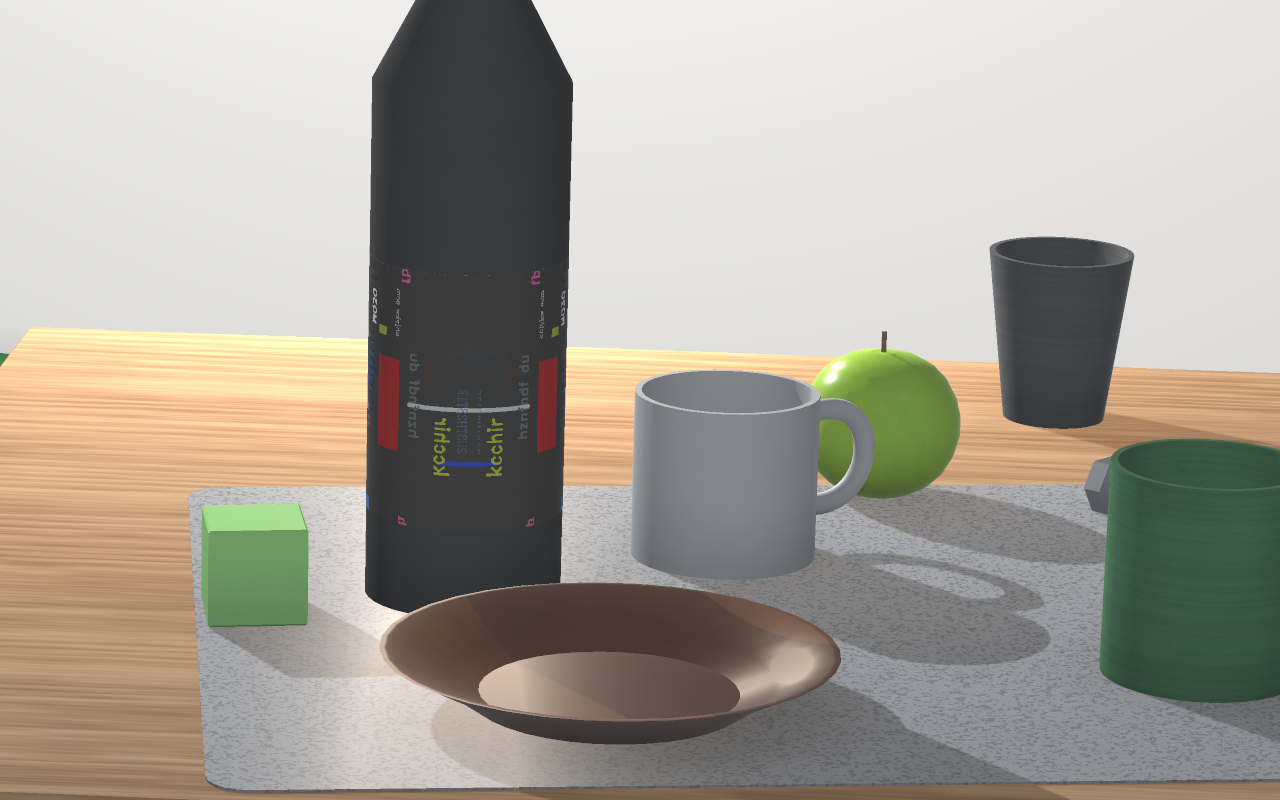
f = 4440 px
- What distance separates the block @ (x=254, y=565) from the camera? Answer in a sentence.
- Along the camera's viewing axis, the block @ (x=254, y=565) is 1.93 metres out.
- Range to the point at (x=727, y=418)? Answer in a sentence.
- The point at (x=727, y=418) appears at a camera distance of 2.01 metres.
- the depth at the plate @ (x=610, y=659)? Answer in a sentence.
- The plate @ (x=610, y=659) appears at a camera distance of 1.89 metres.
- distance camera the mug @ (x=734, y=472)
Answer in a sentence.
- The z-distance from the camera to the mug @ (x=734, y=472) is 2.01 metres.
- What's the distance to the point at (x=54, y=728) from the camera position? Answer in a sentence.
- The camera sees the point at (x=54, y=728) at a depth of 1.79 metres.
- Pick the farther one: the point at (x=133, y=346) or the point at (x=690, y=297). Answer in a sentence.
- Given the point at (x=133, y=346) and the point at (x=690, y=297), the farther one from the lens is the point at (x=690, y=297).
